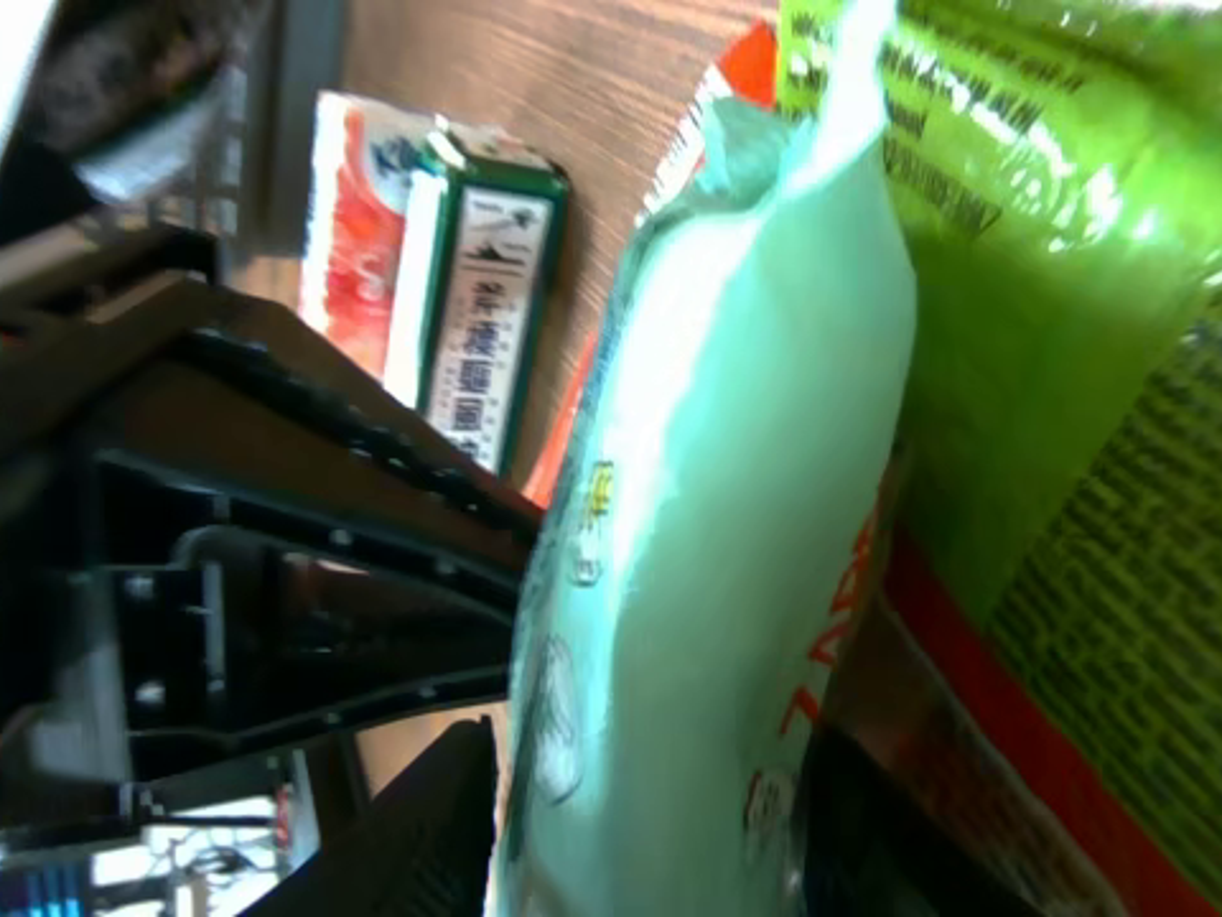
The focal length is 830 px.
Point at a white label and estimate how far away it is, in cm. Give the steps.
Position in the image: (497, 253)
Opposite edges: (442, 318), (522, 335)
Size in the image = √((522 − 442)² + (335 − 318)²) = 82 px
True size ≈ 2.1 cm
Depth = focal length × true size ÷ size in the image = 830 × 2.1 ÷ 82 = 21.3 cm
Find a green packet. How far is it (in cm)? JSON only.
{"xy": [1177, 169], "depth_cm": 6.5}
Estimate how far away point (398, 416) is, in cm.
13.1
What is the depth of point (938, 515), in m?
0.09
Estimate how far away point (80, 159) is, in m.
0.10
